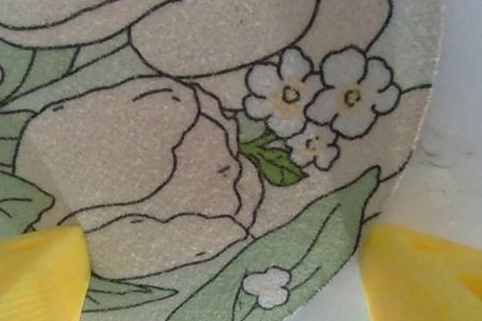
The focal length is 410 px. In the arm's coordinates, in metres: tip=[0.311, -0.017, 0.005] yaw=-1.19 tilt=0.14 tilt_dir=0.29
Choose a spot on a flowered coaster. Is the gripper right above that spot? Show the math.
Flowered coaster: at (173, 60)
Spot straight below the gripper: (223, 244)
Error right in the image ~ -0.009 m
Error up in the image ~ 0.045 m
Image right, in the arm's axes = (cos(yaw), sin(yaw)) = (cos(-1.19), sin(-1.19)) = (0.372, -0.928)
Image up, in the arm's axes = (-sin(yaw), cos(yaw)) = (0.928, 0.372)
Move = error right * image right + error up * image up = -0.009 * (0.372, -0.928) + 0.045 * (0.928, 0.372) = (0.038, 0.025) m
Goal = tip + move = (0.311, -0.017) + (0.038, 0.025) = (0.349, 0.008) m
Distance to move = sqrt(0.038**2 + 0.025**2) = 0.045 m
Lined up (within 0.02 m)? 0.045 >= 0.02, so no
